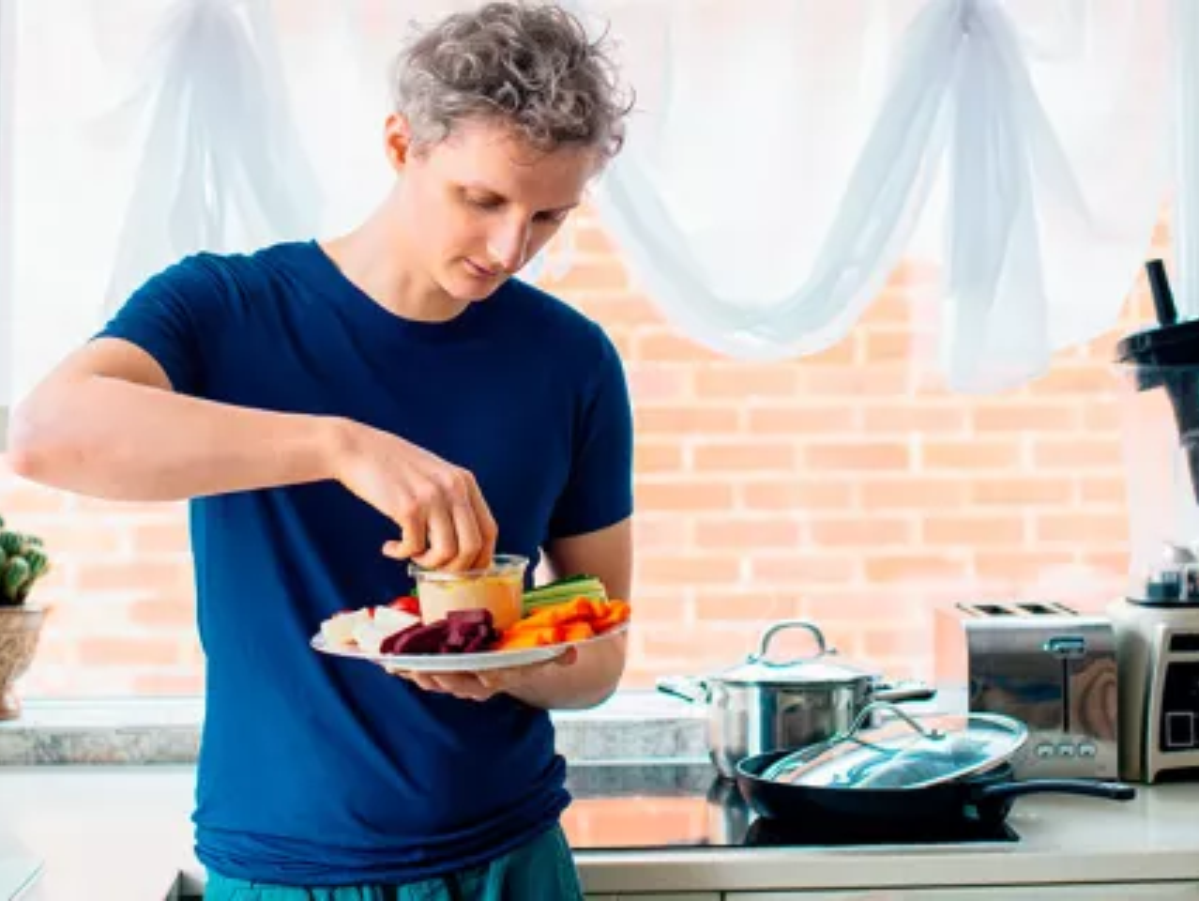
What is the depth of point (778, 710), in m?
2.428
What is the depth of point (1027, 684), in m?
2.486
